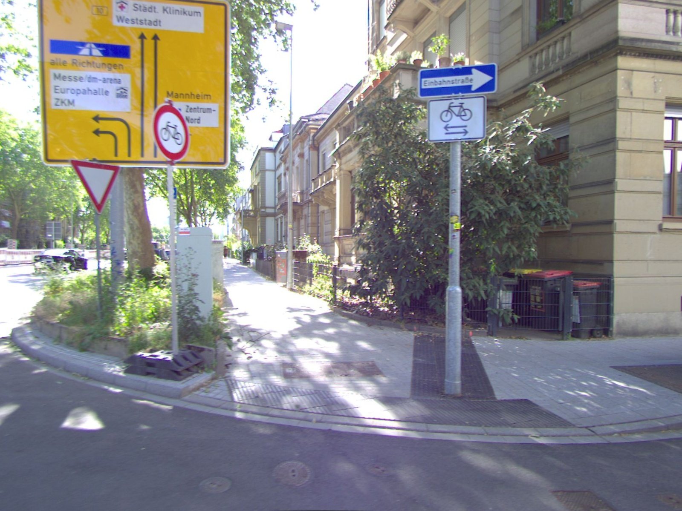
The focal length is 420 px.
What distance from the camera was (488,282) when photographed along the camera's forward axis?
7.09 metres

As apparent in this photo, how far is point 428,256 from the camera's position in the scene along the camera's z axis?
7238mm

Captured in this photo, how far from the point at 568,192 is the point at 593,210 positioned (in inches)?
25.5

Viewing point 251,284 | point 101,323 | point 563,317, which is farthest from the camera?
point 251,284

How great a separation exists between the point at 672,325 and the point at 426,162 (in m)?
5.11

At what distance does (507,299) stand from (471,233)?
1.78m

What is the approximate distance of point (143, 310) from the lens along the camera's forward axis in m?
6.41

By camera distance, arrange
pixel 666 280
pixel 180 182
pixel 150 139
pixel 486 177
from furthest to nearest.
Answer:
pixel 180 182
pixel 666 280
pixel 486 177
pixel 150 139

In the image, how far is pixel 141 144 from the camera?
7.57 metres

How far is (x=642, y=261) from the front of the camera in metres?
7.68

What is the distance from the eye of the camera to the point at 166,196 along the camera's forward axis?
15305 millimetres

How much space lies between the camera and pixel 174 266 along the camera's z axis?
5285mm

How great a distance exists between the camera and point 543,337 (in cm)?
693

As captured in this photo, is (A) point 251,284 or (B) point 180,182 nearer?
(A) point 251,284

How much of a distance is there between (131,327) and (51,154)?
3993 millimetres

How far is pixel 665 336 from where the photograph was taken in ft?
23.8

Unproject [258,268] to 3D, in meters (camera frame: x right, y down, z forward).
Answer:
(-4.98, 0.76, 25.03)

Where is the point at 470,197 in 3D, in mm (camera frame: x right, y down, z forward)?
(1997, -857, 6595)

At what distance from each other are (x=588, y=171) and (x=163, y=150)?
7.24 metres

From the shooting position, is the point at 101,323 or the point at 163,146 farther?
the point at 101,323

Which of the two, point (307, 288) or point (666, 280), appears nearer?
point (666, 280)

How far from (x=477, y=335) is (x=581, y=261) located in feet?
8.70

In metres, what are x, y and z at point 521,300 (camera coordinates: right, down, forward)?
(2.99, 0.72, 7.11)
